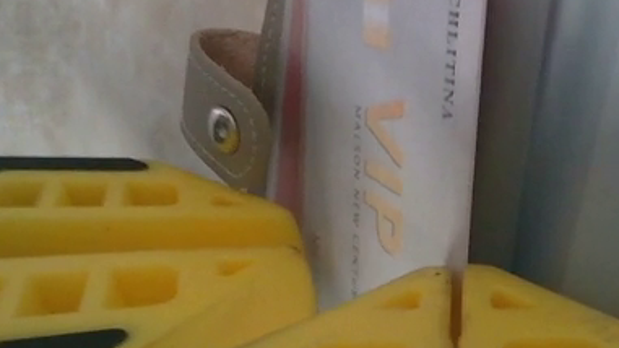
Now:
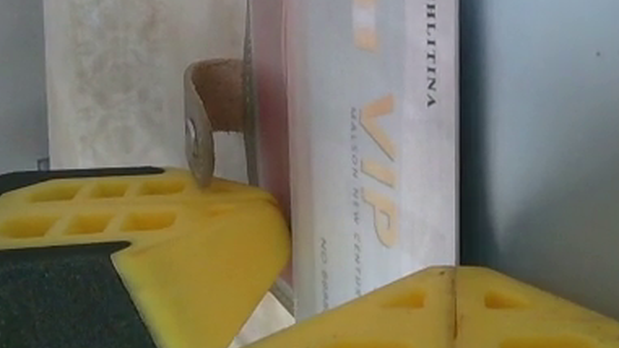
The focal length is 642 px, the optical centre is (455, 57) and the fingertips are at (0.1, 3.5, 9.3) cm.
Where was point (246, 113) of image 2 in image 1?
[260, 95]
